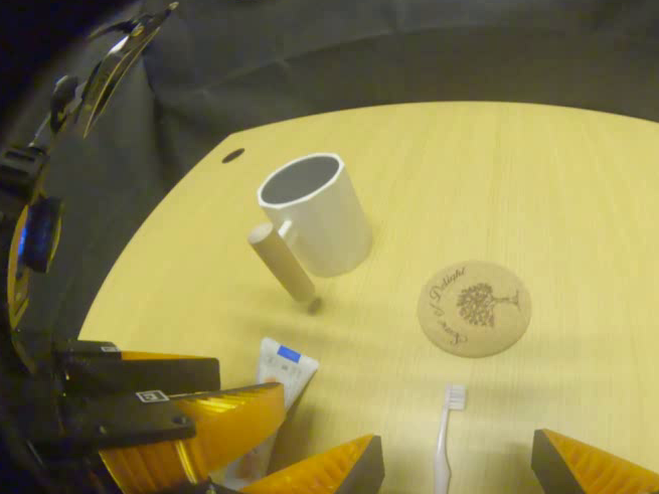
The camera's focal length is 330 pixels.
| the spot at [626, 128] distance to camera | 36.4 centimeters |
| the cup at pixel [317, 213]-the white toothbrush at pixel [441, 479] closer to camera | the white toothbrush |
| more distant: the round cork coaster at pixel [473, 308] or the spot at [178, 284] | the spot at [178, 284] |
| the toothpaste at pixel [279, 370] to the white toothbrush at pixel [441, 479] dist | 15.3 centimeters |
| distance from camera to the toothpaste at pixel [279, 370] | 24.2 centimeters |
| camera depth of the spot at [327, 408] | 23.5 centimeters |
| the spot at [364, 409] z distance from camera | 22.3 centimeters |
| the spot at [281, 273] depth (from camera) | 25.9 centimeters |
